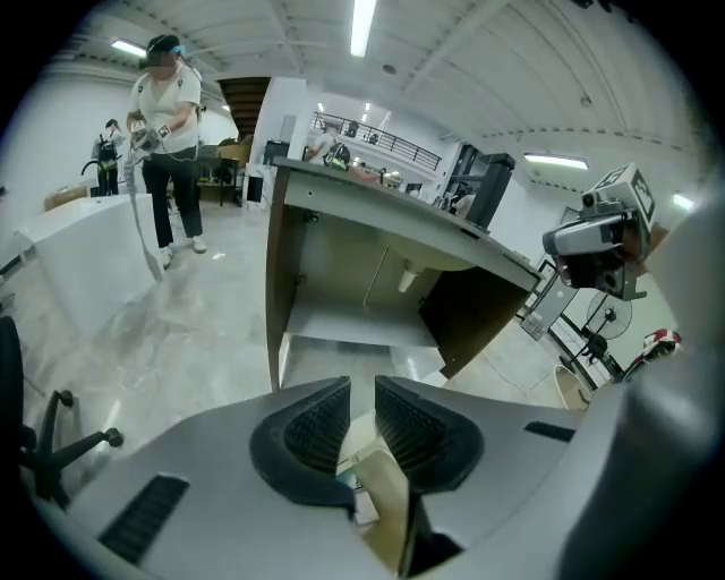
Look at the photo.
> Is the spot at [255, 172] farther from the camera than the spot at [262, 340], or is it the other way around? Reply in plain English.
The spot at [255, 172] is the farther one.
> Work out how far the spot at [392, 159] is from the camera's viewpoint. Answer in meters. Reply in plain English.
Somewhere near 6.55 metres.
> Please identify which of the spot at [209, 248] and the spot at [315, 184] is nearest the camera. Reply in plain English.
It looks like the spot at [315, 184] is nearer.
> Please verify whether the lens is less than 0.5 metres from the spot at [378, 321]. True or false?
false
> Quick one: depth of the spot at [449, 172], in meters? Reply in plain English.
It's about 6.06 metres away.
